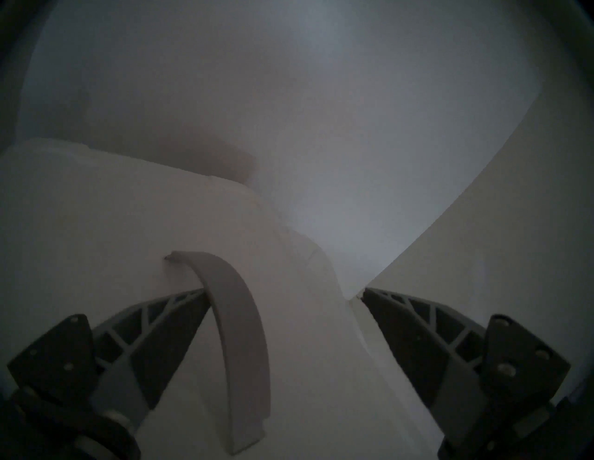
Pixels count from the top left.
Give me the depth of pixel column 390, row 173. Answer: Seen from the camera, pixel column 390, row 173 lies at a depth of 18.7 inches.
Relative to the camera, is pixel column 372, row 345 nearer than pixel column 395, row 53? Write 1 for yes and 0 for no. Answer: 0
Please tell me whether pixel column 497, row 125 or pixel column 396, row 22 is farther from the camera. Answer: Comparing how far pixel column 497, row 125 and pixel column 396, row 22 are from the camera, the farther is pixel column 497, row 125.
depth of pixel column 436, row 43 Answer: The distance between the camera and pixel column 436, row 43 comes out to 12.7 inches.
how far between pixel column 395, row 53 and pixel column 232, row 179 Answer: The real-world distance between pixel column 395, row 53 and pixel column 232, row 179 is approximately 14.4 inches.
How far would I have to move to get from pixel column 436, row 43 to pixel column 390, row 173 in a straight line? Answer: As the crow flies, pixel column 436, row 43 to pixel column 390, row 173 is 10.2 inches.
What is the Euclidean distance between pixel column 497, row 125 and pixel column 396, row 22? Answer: Pixel column 497, row 125 and pixel column 396, row 22 are 13.3 inches apart.
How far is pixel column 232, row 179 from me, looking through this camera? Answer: Seen from the camera, pixel column 232, row 179 lies at a depth of 17.1 inches.
